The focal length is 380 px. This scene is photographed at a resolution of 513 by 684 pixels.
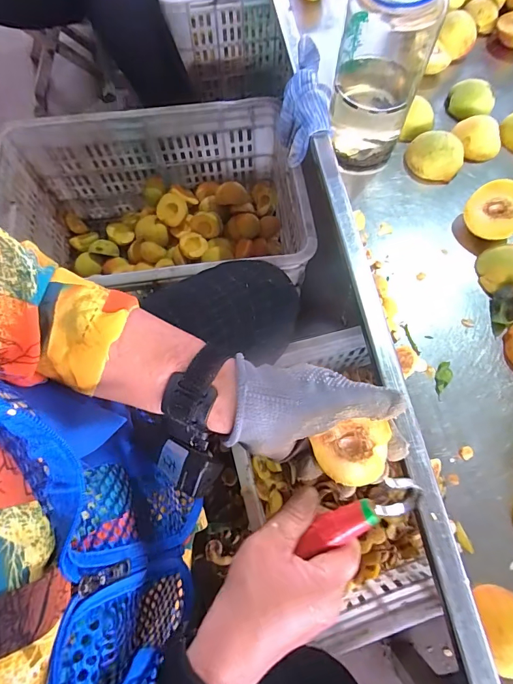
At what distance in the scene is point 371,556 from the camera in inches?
20.65

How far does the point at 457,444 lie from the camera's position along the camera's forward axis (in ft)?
1.197

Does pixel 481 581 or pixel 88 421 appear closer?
pixel 88 421

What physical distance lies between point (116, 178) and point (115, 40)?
399 millimetres

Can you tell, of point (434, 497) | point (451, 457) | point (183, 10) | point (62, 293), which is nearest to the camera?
point (62, 293)

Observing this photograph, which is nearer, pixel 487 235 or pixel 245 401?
pixel 245 401

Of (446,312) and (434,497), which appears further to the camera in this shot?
(446,312)

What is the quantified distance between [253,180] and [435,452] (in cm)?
73.4

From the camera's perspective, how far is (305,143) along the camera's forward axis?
445 mm

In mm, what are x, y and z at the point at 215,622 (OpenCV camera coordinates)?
(-24, 163, 228)

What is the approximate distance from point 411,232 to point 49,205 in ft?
2.494

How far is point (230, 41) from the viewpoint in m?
0.895

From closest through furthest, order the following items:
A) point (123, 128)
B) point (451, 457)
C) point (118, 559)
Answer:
point (118, 559)
point (451, 457)
point (123, 128)

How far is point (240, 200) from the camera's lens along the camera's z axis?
2.582 ft

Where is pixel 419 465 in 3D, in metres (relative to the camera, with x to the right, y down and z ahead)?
(0.134, 0.100, 0.313)

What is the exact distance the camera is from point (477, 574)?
0.328 meters

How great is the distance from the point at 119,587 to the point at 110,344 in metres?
0.147

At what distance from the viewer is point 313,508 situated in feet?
0.866

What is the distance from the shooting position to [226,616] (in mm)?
228

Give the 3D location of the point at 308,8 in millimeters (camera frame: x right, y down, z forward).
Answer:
(83, -536, 592)

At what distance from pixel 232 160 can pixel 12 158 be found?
1.346ft

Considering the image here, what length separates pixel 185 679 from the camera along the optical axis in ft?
0.699

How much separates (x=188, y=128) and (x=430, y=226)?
514 millimetres
